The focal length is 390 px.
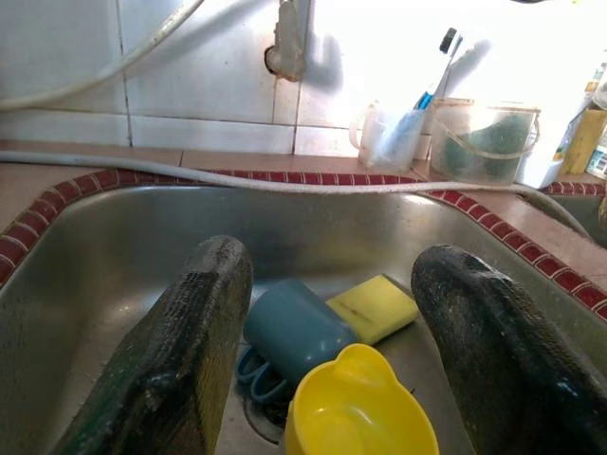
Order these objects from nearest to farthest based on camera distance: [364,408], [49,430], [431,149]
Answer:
[49,430]
[364,408]
[431,149]

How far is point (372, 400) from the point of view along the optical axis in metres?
0.304

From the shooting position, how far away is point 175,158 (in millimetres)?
413

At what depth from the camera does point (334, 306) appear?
428 mm

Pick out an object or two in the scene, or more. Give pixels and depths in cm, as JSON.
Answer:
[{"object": "sponge", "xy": [377, 304], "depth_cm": 43.6}, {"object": "blue cup", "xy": [293, 326], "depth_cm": 34.7}, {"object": "yellow cup", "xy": [355, 408], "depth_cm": 30.4}]

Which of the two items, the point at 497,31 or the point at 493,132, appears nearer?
the point at 493,132

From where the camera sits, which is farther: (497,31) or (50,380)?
(497,31)

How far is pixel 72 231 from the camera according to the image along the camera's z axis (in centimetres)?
31.1

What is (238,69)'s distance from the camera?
419mm

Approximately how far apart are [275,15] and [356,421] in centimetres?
39.8

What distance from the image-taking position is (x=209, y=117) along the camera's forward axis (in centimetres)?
43.6

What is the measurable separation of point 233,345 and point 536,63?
0.511 m

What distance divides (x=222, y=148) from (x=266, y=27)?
0.142 m

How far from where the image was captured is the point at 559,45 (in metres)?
0.424

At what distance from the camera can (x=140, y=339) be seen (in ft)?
0.198

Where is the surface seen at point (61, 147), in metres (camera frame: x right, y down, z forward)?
(-0.255, -0.083, 0.393)

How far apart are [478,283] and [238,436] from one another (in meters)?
0.302

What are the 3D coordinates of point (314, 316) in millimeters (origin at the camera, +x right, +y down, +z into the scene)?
(7, 83, 354)
